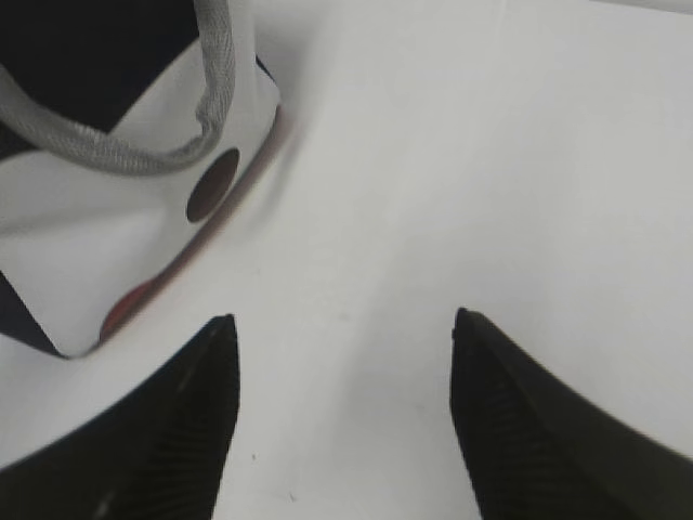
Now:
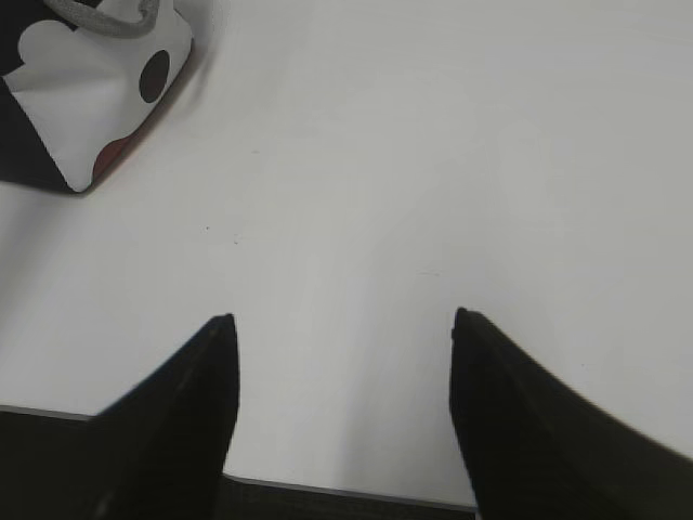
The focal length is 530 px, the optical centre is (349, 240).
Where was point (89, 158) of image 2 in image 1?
[96, 317]
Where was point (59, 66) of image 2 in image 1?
[54, 205]
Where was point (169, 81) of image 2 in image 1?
[235, 180]
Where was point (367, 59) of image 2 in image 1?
[528, 175]
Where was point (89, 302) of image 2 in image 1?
out of view
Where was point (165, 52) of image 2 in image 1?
[233, 150]
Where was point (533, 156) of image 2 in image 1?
out of view
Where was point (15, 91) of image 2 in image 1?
out of view
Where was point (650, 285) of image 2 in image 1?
out of view
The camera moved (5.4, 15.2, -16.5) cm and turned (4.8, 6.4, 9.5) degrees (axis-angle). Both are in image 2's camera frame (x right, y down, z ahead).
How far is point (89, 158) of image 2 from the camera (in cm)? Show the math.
Match in image 1: (96, 317)
Lens distortion: small
Corrected for the turn = (96, 317) rotated by (-4.8, -6.4, -9.5) degrees = (35, 419)
Disparity in y = 419 - 158 = 261 px
Pixels from centre = 419 - 240 = 179 px
Depth = (focal length * move down - pixels from centre * move ahead) / disparity = (530 * 15.2 - 179 * (-16.5)) / 261 = (8056 - (-2953.5)) / 261 = 11009.5 / 261 = 42.2 cm
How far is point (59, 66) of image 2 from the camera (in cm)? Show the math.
Match in image 1: (54, 205)
Lens distortion: small
Corrected for the turn = (54, 205) rotated by (-4.8, -6.4, -9.5) degrees = (-28, 306)
Disparity in y = 306 - 66 = 240 px
Pixels from centre = 306 - 240 = 66 px
Depth = (focal length * move down - pixels from centre * move ahead) / disparity = (530 * 15.2 - 66 * (-16.5)) / 240 = (8056 - (-1089)) / 240 = 9145 / 240 = 38.1 cm
